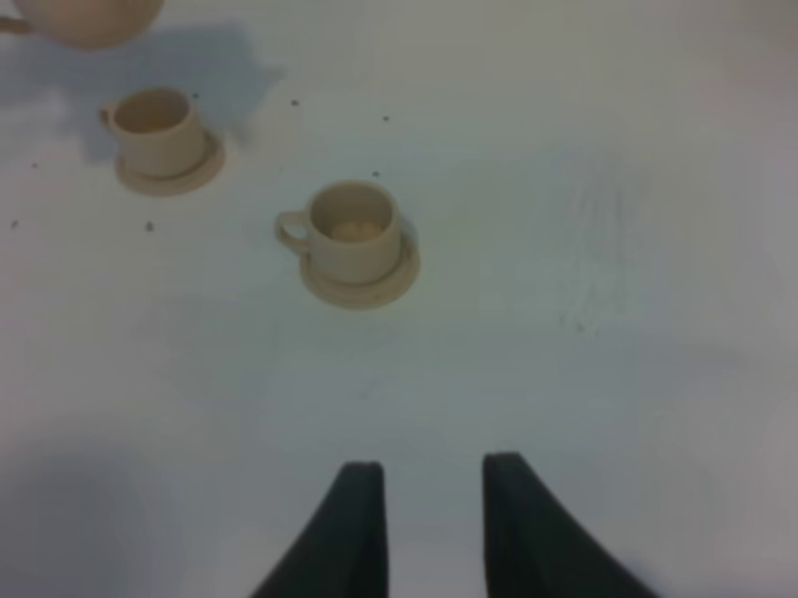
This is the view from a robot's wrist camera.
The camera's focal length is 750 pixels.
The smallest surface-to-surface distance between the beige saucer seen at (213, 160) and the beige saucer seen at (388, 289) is 11.5 centimetres.
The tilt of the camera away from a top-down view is 40 degrees.
